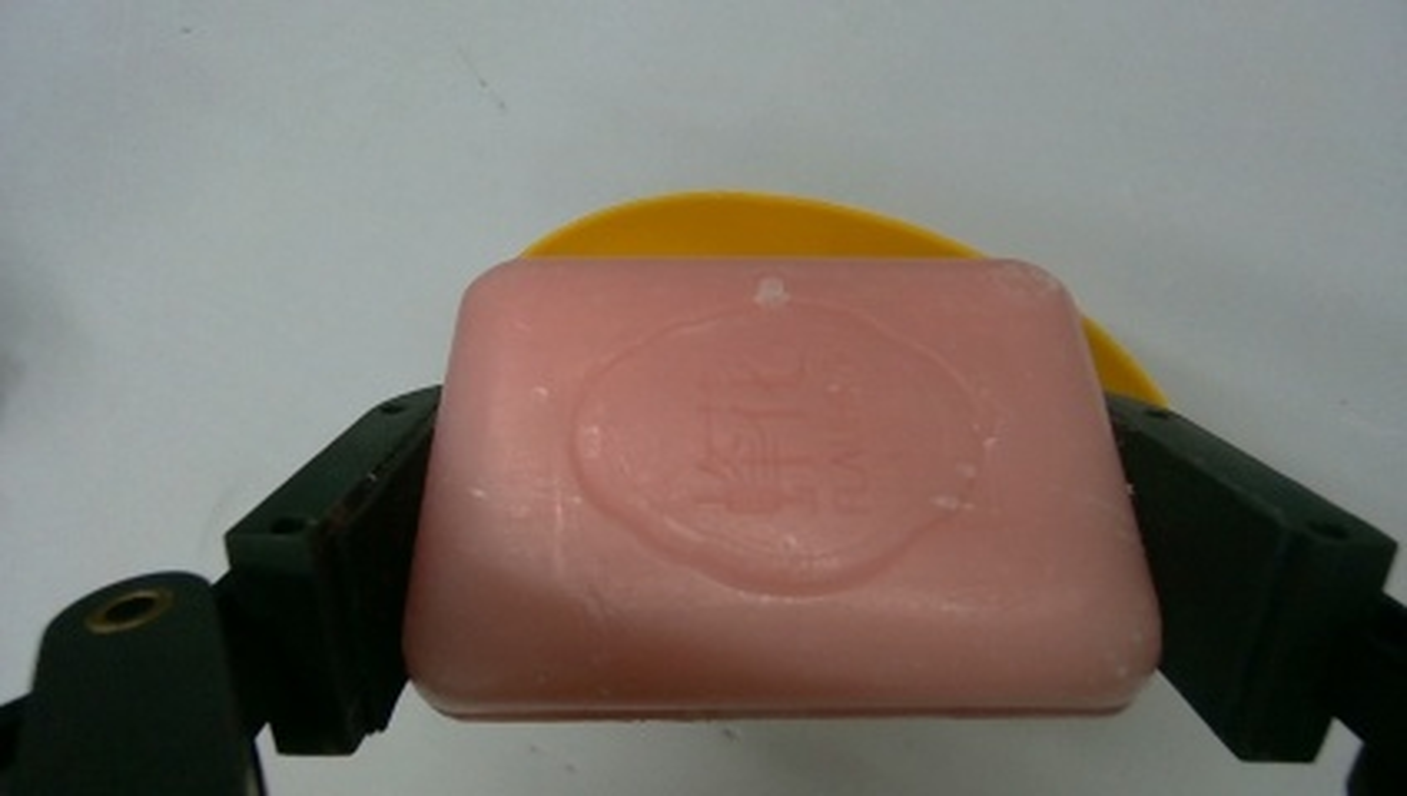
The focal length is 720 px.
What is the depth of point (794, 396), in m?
0.079
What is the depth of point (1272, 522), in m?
0.067
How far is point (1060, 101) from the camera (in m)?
0.190
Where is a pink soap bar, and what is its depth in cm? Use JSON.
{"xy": [778, 512], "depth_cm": 7.3}
